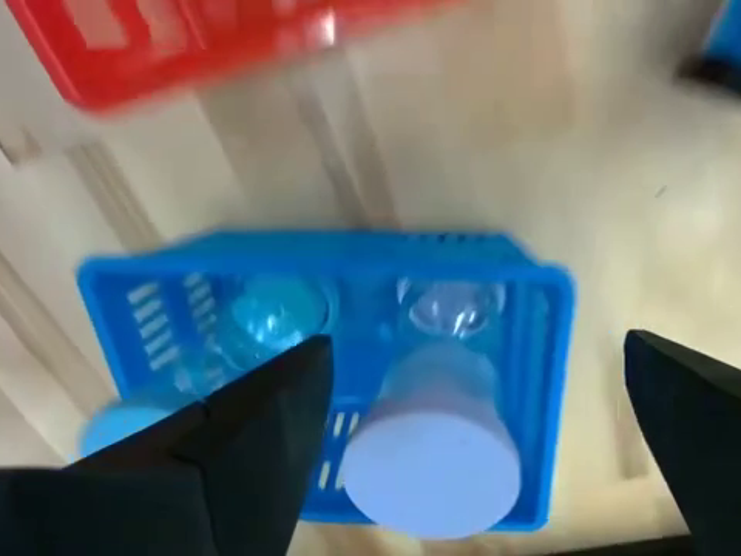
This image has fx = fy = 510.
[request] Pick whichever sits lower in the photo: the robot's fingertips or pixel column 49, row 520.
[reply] pixel column 49, row 520
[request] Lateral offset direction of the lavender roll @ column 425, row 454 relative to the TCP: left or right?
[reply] left
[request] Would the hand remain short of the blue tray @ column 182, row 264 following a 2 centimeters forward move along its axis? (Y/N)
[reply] Y
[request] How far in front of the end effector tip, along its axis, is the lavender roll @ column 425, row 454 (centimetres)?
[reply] 0.7 centimeters
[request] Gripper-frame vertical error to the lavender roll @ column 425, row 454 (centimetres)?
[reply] down by 3.1 centimeters
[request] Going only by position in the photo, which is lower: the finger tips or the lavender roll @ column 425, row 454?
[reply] the lavender roll @ column 425, row 454
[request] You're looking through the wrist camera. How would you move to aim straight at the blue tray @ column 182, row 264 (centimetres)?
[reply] left by 8.9 centimeters and up by 0.5 centimeters
